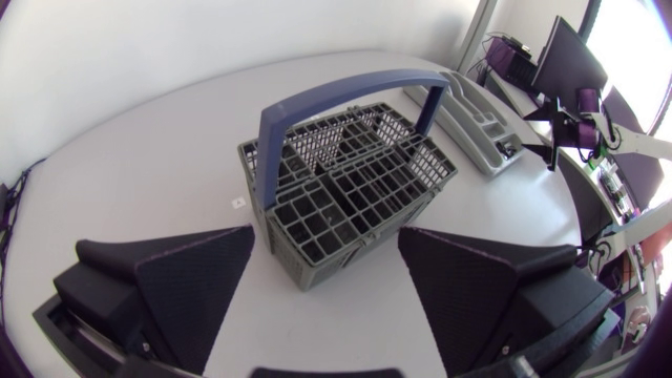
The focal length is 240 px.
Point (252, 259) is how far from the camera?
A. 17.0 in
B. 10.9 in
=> B
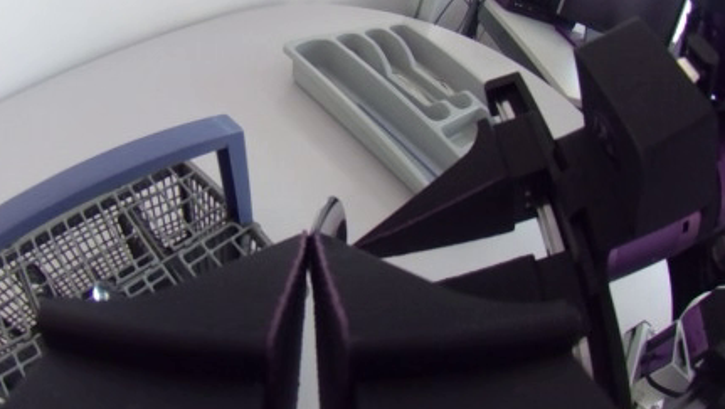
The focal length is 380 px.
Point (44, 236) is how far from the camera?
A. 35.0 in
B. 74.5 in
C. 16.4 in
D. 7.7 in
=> D
